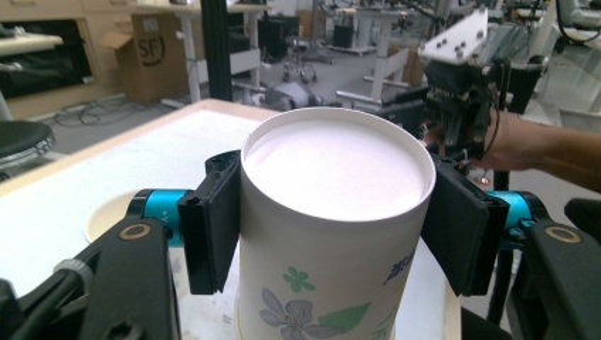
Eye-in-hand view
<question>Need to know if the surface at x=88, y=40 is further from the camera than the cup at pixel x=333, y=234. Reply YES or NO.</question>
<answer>YES</answer>
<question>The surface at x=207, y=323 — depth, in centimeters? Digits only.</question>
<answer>24.4</answer>
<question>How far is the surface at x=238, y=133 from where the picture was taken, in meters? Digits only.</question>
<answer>0.561</answer>
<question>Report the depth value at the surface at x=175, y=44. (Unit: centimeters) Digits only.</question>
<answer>234.3</answer>
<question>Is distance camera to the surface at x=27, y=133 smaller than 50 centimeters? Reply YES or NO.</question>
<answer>NO</answer>
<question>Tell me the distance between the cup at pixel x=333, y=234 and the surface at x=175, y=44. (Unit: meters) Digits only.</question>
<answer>2.649</answer>
